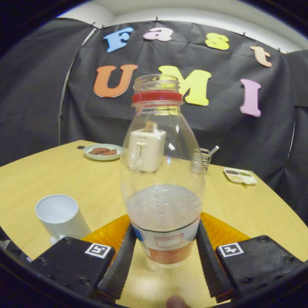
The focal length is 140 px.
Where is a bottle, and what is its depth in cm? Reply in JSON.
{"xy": [163, 179], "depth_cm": 8.6}
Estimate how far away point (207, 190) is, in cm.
45.0
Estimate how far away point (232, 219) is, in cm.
30.0
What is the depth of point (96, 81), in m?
0.825
